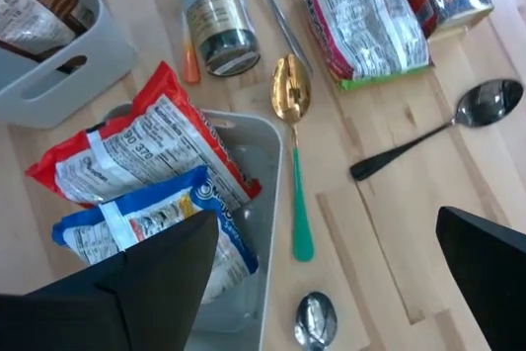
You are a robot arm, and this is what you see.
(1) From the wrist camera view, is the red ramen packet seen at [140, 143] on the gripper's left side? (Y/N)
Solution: Y.
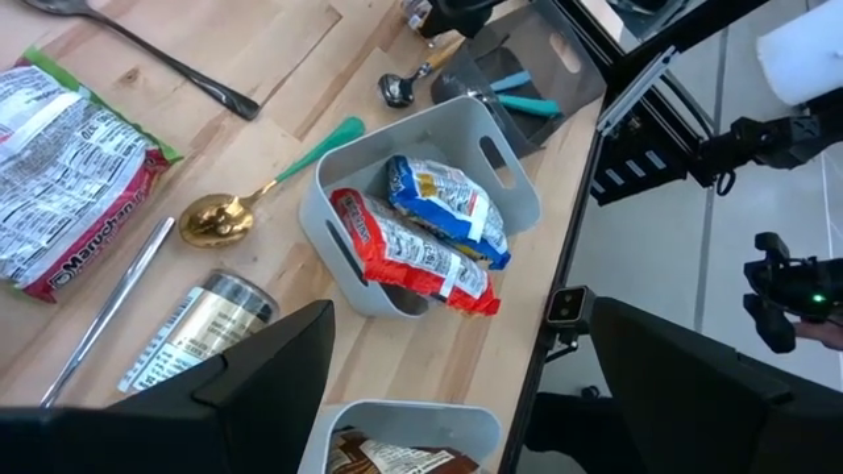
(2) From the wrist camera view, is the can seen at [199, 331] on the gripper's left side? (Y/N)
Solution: Y.
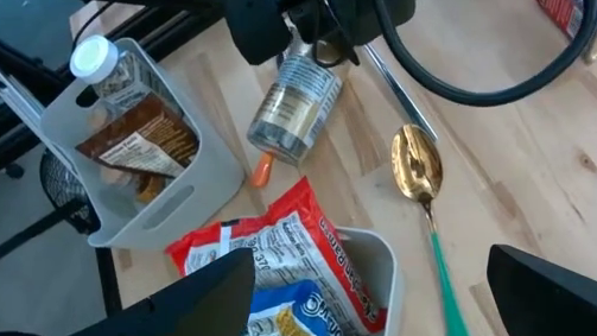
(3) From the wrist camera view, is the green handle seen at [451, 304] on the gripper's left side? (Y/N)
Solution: N.
